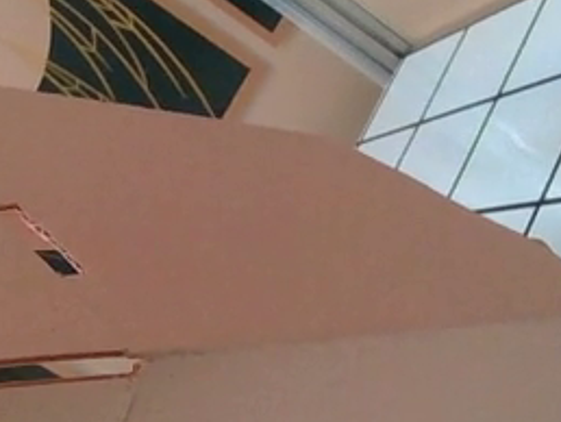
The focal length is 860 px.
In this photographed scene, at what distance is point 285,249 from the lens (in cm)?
14.1

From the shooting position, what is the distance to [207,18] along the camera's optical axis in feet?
2.775

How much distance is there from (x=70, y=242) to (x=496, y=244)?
119 mm

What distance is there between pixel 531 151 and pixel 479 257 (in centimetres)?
38.1

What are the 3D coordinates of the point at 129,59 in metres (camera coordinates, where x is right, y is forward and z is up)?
(-0.145, 0.813, 0.144)

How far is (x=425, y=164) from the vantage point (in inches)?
26.12

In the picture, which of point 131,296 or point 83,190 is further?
point 83,190

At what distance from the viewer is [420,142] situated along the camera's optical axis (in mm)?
694

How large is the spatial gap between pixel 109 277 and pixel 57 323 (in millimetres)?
16

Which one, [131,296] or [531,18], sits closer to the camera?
[131,296]

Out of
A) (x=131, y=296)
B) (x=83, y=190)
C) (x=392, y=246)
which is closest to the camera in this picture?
(x=131, y=296)

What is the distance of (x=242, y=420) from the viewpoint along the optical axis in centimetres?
10.5

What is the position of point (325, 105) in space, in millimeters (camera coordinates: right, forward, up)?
(43, 885, 106)

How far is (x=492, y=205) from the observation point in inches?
21.61

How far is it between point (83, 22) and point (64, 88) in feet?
0.216

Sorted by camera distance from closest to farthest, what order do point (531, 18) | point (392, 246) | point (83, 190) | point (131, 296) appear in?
point (131, 296), point (83, 190), point (392, 246), point (531, 18)

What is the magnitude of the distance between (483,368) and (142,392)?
2.91 inches

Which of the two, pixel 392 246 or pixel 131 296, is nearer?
pixel 131 296

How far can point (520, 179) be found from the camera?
1.770 ft

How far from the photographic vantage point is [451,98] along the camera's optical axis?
69.3cm

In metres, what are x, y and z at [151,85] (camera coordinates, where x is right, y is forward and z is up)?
(-0.125, 0.819, 0.120)

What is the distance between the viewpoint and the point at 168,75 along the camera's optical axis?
0.827m

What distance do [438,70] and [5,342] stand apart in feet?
2.280
